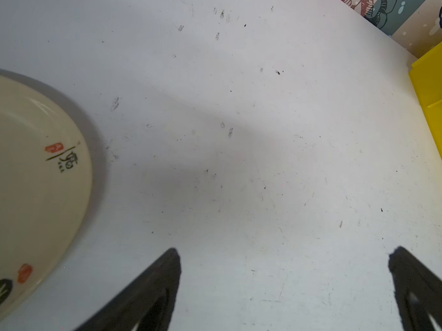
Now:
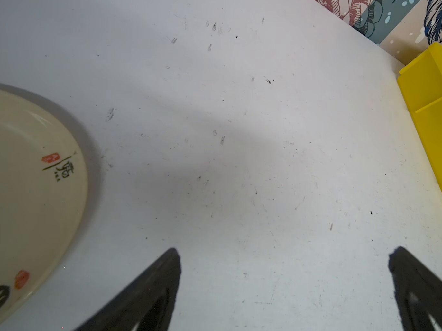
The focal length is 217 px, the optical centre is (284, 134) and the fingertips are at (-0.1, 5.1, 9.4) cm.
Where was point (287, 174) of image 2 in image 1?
[296, 169]
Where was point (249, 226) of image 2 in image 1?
[257, 222]
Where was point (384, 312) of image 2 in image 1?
[394, 312]
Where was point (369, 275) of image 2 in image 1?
[379, 273]
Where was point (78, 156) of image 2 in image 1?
[83, 146]
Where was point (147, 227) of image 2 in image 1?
[153, 221]
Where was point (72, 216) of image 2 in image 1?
[76, 209]
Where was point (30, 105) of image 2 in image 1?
[32, 92]
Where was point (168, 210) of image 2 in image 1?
[174, 204]
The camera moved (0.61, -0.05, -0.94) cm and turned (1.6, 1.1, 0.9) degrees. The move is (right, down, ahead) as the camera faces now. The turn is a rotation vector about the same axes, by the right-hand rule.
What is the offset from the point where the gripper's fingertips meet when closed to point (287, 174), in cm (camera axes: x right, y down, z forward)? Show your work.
In image 1: (296, 169)
Lens distortion: small
With the camera's turn undone = (296, 169) rotated by (-1.6, -1.1, -0.9) degrees = (292, 175)
Parallax in x = 292 - 287 = 5 px, too small to triangulate
Estimated depth ≈ 25.3 cm
Right of the camera ≈ 0.3 cm
Down from the camera ≈ 4.4 cm
From the fingertips = (right, down, depth) - fingertips = (0.3, 4.4, 25.3) - (-0.1, 5.1, 9.4) = (0.4, -0.7, 15.9) cm
Would the fingertips close on that exact spot? no
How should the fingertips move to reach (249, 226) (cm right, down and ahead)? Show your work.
In image 1: (257, 222)
Lens distortion: small
With the camera's turn undone = (257, 222) rotated by (-1.6, -1.1, -0.9) degrees = (254, 230)
Parallax in x = 254 - 249 = 5 px, too small to triangulate
Estimated depth ≈ 20.9 cm
Right of the camera ≈ -3.3 cm
Down from the camera ≈ 8.3 cm
From the fingertips = (right, down, depth) - fingertips = (-3.3, 8.3, 20.9) - (-0.1, 5.1, 9.4) = (-3.2, 3.2, 11.5) cm
Would the fingertips close on that exact spot? no
